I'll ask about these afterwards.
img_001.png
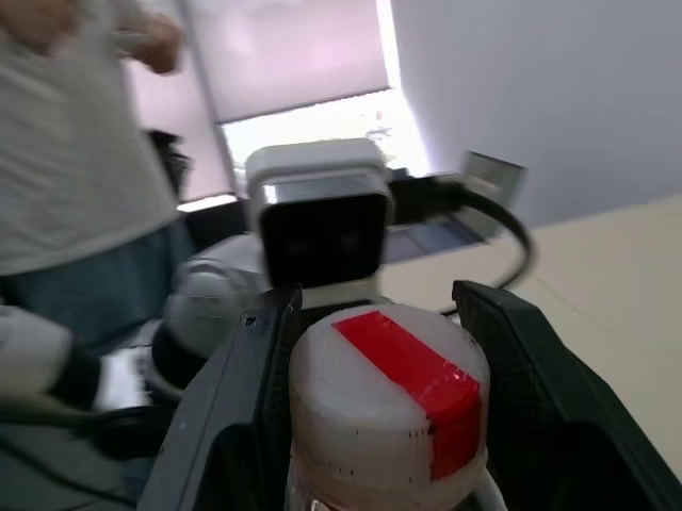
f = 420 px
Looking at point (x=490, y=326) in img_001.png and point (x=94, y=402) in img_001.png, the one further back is point (x=94, y=402) in img_001.png.
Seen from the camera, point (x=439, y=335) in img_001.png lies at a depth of eighty-three millimetres.
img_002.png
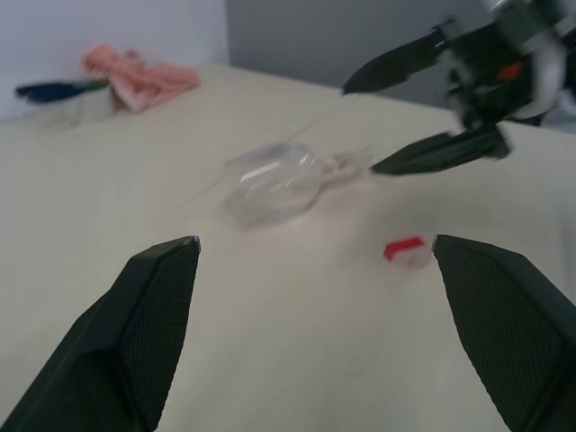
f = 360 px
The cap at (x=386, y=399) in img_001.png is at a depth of sixty-nine millimetres.
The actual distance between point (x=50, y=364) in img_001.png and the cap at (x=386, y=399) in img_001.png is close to two hundred fifty-three millimetres.
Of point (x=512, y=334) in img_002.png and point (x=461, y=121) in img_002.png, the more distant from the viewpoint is point (x=461, y=121) in img_002.png.
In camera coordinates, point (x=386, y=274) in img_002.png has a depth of two hundred seventy-seven millimetres.
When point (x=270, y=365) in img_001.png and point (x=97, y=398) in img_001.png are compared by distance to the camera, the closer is point (x=270, y=365) in img_001.png.
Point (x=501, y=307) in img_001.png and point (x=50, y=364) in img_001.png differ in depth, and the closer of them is point (x=501, y=307) in img_001.png.
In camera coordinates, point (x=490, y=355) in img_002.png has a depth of seventy-six millimetres.
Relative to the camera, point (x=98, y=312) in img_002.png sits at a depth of sixty-three millimetres.
